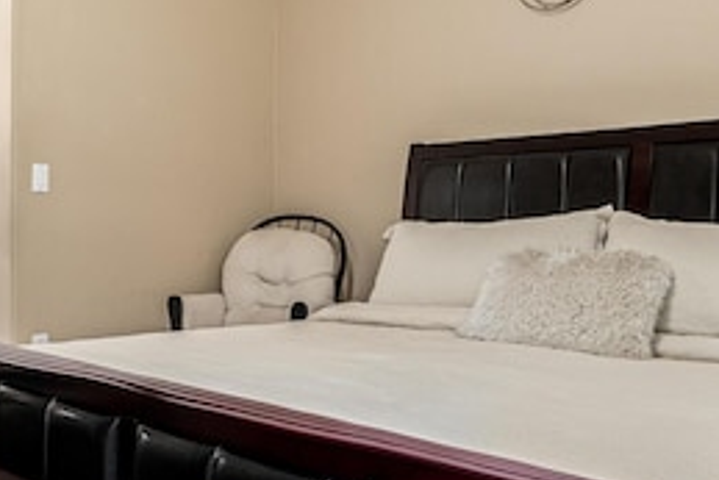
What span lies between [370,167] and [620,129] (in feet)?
3.78

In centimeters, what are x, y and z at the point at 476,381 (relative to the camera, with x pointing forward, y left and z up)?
(185, -23, -29)

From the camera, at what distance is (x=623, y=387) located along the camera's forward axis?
1833 mm

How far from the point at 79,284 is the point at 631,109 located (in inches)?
89.5

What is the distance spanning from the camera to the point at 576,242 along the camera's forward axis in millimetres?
2796

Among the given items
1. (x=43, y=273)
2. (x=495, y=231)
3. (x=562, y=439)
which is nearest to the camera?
(x=562, y=439)

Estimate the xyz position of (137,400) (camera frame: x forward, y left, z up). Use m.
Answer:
(1.62, 0.42, -0.30)

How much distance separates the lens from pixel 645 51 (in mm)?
3226

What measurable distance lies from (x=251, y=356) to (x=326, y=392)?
49 centimetres

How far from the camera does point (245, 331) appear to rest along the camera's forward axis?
8.91ft

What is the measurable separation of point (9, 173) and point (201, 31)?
118 centimetres

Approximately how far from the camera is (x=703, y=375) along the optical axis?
2.01 metres

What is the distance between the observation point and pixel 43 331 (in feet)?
11.6

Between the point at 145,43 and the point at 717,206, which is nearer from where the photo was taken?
the point at 717,206

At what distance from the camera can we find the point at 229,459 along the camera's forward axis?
1.45m

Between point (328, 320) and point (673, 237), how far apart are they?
1.11 meters

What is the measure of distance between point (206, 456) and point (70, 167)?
242 cm

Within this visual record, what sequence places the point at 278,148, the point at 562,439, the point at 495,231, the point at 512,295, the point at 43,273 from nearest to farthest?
the point at 562,439
the point at 512,295
the point at 495,231
the point at 43,273
the point at 278,148

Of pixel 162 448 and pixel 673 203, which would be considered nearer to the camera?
pixel 162 448

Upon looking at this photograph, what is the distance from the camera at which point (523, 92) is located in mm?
3513

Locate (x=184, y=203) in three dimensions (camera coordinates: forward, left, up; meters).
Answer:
(4.03, 0.82, 0.17)

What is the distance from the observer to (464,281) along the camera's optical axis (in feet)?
9.47

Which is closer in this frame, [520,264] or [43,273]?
[520,264]
